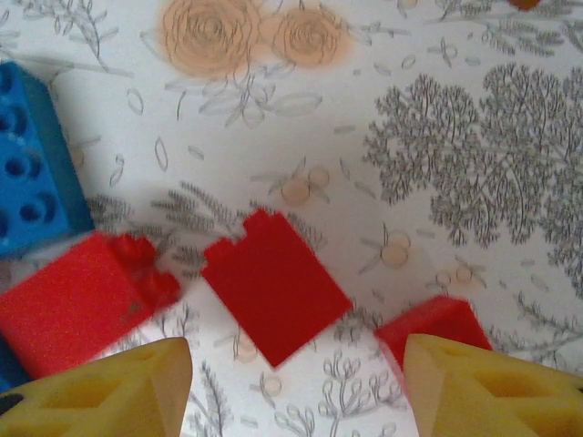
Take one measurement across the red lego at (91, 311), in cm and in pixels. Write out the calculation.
Real span ≈ 3.0 cm
Opposite edges: (56, 259), (112, 342)
Span in the image = sqrt((112 - 56)^2 + (342 - 259)^2) = 100 px
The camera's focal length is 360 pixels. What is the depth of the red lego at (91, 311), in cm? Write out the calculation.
Depth = focal length * real span / span in the image = 360 * 3.0 / 100 = 10.8 cm
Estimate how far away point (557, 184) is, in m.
0.153
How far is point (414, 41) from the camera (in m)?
0.155
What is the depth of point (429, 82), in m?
0.154
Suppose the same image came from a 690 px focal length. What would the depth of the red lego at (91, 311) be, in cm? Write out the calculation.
Depth = focal length * real span / span in the image = 690 * 3.0 / 100 = 20.7 cm
